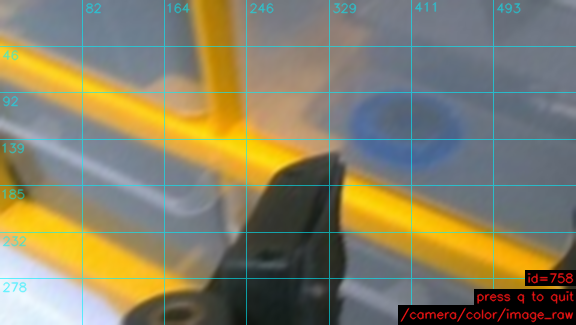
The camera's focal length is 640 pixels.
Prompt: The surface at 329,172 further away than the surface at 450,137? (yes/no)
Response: No

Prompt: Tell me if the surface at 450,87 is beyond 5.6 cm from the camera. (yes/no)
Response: Yes

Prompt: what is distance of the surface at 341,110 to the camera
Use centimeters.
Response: 14.8

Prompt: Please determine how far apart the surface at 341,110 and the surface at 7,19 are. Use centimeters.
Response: 10.9

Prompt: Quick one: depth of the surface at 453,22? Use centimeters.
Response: 11.6

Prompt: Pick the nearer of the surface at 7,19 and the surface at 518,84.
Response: surface at 518,84

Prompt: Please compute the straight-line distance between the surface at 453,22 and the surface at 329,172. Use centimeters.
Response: 3.9

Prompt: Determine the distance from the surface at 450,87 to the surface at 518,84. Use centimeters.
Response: 1.4

